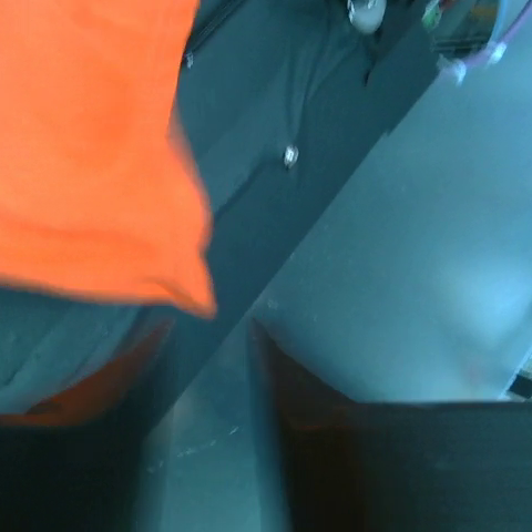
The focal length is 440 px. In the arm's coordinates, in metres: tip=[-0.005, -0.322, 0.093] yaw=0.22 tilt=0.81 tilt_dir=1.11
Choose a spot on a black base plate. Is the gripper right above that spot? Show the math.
Black base plate: pixel (315, 122)
Where the gripper would land: (131, 276)
Gap right in the image ~ 0.118 m
Gap up in the image ~ 0.073 m
Image right, in the arm's axes = (cos(yaw), sin(yaw)) = (cos(0.22), sin(0.22)) = (0.976, 0.218)
Image up, in the arm's axes = (-sin(yaw), cos(yaw)) = (-0.218, 0.976)
Move = gap right * image right + gap up * image up = 0.118 * (0.976, 0.218) + 0.073 * (-0.218, 0.976) = (0.099, 0.097) m
Goal = tip + move = (-0.005, -0.322) + (0.099, 0.097) = (0.094, -0.225) m
Length of the move = sqrt(0.099**2 + 0.097**2) = 0.139 m
Lined up (within 0.02 m)? 0.139 >= 0.02, so no
